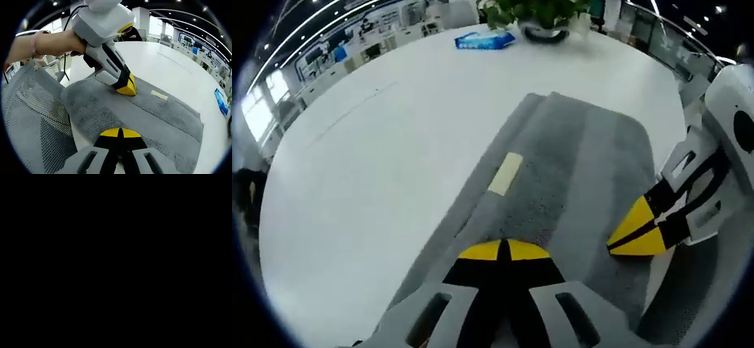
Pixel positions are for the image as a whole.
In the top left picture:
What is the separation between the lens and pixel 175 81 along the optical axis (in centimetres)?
22.2

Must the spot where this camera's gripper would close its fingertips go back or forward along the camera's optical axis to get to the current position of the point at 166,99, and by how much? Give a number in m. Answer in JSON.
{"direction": "forward", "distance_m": 0.025}

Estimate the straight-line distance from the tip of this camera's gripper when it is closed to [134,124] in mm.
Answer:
17

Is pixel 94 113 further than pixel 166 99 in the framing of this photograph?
No

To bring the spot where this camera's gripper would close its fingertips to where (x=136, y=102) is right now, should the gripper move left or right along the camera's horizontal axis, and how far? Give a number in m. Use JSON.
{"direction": "right", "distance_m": 0.023}

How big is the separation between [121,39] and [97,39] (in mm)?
2251

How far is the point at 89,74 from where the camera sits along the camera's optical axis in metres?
0.25

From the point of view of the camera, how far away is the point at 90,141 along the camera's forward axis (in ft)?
0.33

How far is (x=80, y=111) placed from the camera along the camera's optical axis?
0.13m

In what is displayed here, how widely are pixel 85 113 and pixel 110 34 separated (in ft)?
0.44

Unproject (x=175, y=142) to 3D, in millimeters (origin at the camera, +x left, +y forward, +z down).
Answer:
(-102, 89, 92)

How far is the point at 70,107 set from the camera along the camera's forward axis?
129 millimetres

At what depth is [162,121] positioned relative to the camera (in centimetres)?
12.0

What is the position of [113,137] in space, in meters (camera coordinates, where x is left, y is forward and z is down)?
(0.007, 0.078, 0.053)

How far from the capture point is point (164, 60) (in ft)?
1.19

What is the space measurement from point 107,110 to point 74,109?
0.215ft

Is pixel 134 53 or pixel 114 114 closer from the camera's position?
pixel 114 114

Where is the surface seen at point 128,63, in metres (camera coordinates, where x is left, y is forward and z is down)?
(-0.036, 0.299, -0.118)

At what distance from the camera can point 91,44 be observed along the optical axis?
79mm

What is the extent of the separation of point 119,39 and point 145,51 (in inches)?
70.66

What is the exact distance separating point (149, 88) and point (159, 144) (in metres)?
0.13

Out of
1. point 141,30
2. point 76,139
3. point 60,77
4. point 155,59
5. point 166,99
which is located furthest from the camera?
point 141,30

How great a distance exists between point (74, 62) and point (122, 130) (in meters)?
0.41

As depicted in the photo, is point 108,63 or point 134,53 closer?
point 108,63

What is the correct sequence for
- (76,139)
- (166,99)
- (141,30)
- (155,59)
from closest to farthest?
(76,139), (166,99), (155,59), (141,30)

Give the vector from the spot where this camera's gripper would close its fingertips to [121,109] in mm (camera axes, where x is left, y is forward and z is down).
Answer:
(7, 9, -24)

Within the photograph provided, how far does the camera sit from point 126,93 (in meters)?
0.15
